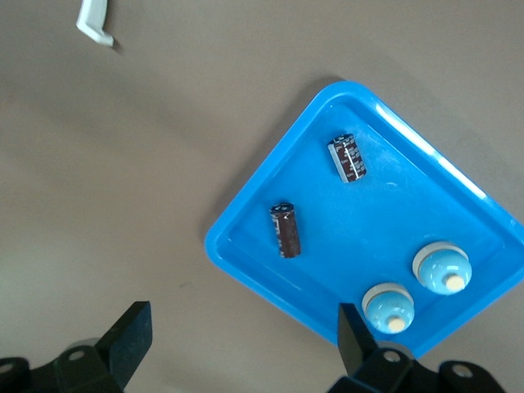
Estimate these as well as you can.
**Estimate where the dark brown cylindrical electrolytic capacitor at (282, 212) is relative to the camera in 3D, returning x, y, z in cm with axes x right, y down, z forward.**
[2.1, 1.4, 36.2]

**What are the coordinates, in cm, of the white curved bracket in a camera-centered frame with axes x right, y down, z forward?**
[-17.1, -18.2, 31.2]

